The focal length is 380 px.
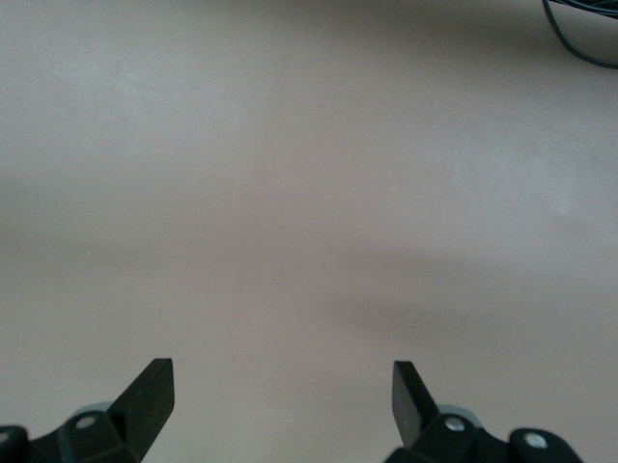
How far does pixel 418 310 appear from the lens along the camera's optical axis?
602mm

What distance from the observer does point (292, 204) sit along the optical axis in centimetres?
56.1

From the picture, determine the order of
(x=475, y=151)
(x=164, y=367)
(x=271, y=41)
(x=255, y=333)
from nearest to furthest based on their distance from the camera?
(x=164, y=367) < (x=271, y=41) < (x=475, y=151) < (x=255, y=333)

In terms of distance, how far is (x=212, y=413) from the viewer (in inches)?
24.47

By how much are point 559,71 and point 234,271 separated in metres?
0.57

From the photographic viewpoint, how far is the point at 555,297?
1.996 feet

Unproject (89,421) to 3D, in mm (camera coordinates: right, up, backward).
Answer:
(-62, -53, -104)

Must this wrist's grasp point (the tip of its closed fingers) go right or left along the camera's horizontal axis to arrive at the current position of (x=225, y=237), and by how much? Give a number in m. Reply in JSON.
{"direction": "left", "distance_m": 0.119}

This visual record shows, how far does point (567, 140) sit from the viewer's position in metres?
0.56

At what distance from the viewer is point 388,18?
0.52 meters

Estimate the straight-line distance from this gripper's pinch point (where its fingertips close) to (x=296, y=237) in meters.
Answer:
0.41

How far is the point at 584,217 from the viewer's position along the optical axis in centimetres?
58.5

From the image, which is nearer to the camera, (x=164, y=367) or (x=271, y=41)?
(x=164, y=367)

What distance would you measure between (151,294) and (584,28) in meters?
0.75

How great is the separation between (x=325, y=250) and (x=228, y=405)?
1.017 ft

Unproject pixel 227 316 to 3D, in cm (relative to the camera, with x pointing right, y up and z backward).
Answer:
(-13.3, -13.3, -59.0)

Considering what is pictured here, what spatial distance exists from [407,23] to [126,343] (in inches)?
25.30

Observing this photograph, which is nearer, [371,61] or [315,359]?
[371,61]

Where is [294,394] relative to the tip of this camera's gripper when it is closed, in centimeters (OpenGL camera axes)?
(-1.7, -20.9, -45.7)

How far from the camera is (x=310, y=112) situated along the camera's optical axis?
53.7 centimetres

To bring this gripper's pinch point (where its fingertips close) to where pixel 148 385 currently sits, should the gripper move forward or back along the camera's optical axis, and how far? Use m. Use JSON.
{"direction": "back", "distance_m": 0.037}

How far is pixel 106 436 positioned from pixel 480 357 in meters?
0.64

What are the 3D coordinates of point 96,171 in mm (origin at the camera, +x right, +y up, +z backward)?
(-313, 90, -540)

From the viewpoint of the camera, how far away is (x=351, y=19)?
20.32 inches

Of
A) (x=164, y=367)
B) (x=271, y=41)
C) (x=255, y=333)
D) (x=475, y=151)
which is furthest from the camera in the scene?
(x=255, y=333)

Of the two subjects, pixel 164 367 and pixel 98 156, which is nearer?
pixel 164 367

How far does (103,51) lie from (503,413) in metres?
0.85
